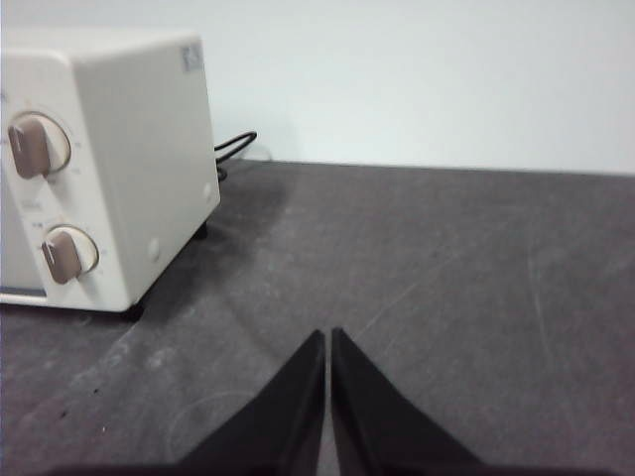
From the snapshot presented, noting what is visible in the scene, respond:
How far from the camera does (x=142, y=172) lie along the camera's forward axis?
333mm

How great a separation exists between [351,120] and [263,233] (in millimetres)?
275

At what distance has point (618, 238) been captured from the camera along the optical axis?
49.9cm

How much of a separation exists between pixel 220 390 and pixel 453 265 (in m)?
0.256

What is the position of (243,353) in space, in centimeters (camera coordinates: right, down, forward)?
(-6.0, 8.6, 33.0)

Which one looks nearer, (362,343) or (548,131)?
(362,343)

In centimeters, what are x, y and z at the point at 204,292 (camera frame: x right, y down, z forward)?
(-10.8, 5.0, 40.0)

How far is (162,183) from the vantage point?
36.5cm

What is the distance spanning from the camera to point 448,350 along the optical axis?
33.5 cm

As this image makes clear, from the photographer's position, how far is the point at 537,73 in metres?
0.628

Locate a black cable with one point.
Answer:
(238, 147)

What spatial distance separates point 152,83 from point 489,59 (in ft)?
1.571

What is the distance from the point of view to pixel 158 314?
1.213 ft

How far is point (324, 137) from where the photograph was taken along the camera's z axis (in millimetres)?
699

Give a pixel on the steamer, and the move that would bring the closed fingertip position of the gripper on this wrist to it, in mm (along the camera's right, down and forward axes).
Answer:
(98, 159), offset (-143, -78, 158)

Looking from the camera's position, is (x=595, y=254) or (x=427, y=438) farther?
(x=595, y=254)

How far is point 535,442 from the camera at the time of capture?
26.5 cm

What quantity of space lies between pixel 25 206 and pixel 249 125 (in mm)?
443

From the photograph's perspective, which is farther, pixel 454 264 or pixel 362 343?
pixel 454 264
